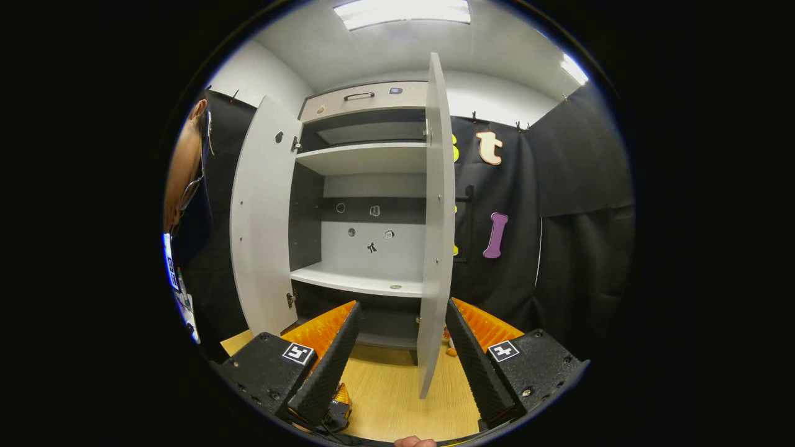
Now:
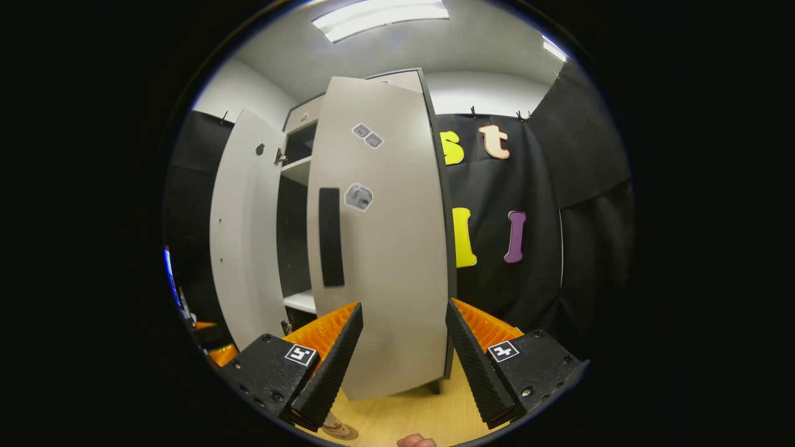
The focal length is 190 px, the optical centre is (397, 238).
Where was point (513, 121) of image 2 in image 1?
[511, 130]
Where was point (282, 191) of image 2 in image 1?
[296, 176]
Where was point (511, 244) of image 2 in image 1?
[491, 242]
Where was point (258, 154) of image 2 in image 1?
[277, 141]
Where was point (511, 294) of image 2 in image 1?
[486, 286]
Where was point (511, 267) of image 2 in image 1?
[489, 262]
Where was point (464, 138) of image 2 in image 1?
[461, 140]
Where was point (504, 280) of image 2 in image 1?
[481, 273]
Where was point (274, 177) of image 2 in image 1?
[289, 163]
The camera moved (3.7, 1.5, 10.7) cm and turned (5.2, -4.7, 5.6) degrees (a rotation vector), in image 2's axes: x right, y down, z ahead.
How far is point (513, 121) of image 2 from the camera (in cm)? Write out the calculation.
In image 1: (511, 130)
Lens distortion: too large to triangulate
Depth by eye ≈ 76.2 cm
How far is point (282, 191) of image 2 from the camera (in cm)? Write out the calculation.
In image 1: (296, 176)
Lens distortion: too large to triangulate
Depth by eye ≈ 48.8 cm
